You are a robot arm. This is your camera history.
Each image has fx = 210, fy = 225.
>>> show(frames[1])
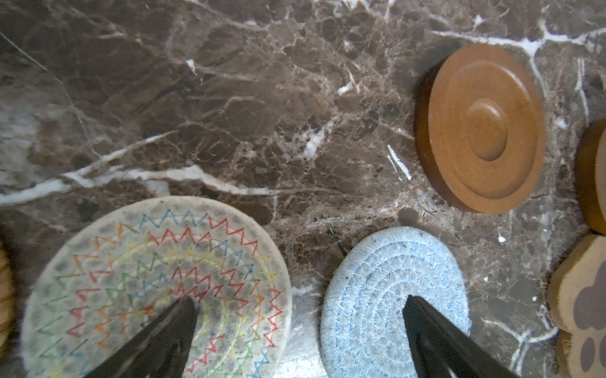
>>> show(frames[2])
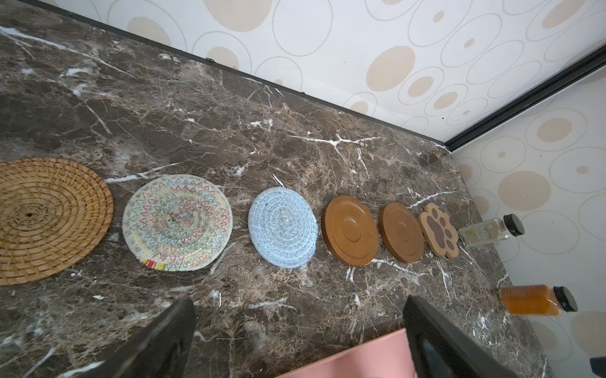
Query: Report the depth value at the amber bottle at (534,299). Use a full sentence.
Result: The camera sees the amber bottle at (534,299) at a depth of 436 mm.
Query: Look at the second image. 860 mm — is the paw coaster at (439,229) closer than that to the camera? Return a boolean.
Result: true
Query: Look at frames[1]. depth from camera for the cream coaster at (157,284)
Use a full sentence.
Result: Seen from the camera, the cream coaster at (157,284) lies at a depth of 94 mm.
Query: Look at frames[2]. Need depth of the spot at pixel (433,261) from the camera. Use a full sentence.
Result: The z-distance from the camera to the spot at pixel (433,261) is 428 mm.
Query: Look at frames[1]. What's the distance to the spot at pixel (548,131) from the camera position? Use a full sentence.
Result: Measured from the camera, the spot at pixel (548,131) is 180 mm away.
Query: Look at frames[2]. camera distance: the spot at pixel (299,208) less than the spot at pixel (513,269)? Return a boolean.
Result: true
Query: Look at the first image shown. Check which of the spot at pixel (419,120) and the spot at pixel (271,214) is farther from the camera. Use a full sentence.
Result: Of the spot at pixel (419,120) and the spot at pixel (271,214), the one sitting further away is the spot at pixel (419,120).
